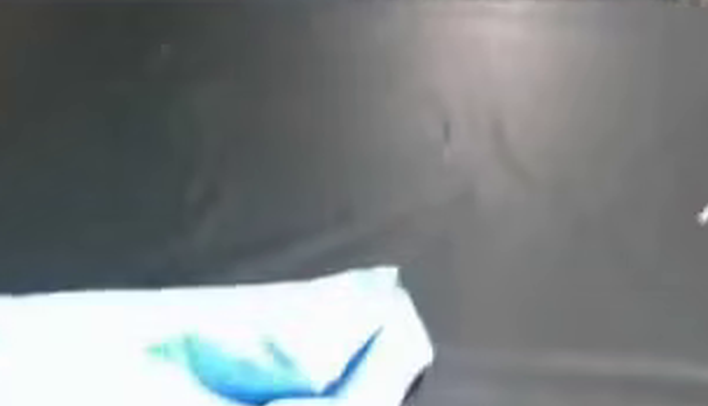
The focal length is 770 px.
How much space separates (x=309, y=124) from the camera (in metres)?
0.440

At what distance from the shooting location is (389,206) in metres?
0.381

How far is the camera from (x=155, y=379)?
25.5cm

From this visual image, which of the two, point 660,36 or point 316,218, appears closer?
point 316,218

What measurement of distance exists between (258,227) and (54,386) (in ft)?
0.479

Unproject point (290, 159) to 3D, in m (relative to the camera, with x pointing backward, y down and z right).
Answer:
(-0.412, -0.022, -0.035)

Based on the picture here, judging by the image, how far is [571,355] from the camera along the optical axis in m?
0.309

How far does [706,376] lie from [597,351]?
3.9cm

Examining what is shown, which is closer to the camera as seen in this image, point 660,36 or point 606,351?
point 606,351

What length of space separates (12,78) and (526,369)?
372mm

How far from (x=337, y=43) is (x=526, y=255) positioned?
0.754 feet

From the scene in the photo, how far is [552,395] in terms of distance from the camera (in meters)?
0.292

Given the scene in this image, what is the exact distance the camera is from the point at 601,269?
349mm

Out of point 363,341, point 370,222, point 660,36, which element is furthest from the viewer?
point 660,36

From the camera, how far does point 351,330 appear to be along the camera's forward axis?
11.30 inches

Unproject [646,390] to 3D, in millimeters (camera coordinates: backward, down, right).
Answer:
(-296, 70, 106)

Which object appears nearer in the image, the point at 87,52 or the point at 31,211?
the point at 31,211

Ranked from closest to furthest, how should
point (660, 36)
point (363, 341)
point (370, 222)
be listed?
point (363, 341) < point (370, 222) < point (660, 36)

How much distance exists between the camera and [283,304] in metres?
0.291

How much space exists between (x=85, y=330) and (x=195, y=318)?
41mm

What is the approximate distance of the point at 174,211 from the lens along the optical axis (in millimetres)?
374

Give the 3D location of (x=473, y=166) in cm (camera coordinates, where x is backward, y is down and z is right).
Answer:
(-41.0, -1.8, 5.9)

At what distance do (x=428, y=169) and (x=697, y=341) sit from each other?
14.9cm
